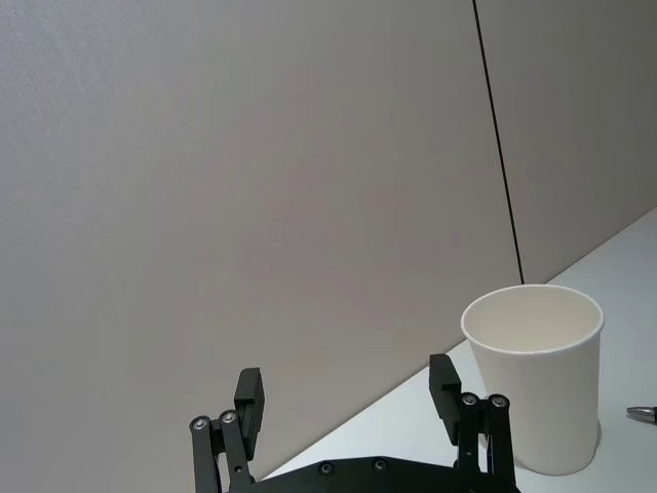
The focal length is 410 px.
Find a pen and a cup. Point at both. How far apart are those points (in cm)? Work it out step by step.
Pen: at (632, 411), depth ≈ 30.8 cm
Cup: at (532, 334), depth ≈ 31.9 cm
Gap in the image plane ≈ 9.2 cm
Depth gap = 31.9 − 30.8 = 1.1 cm
Straight-line distance = √(gap in the image plane² + depth gap²) = √(9.2² + 1.1²) = 9.3 cm
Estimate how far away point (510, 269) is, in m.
0.489
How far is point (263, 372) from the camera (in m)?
0.346
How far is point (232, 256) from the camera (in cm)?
32.2
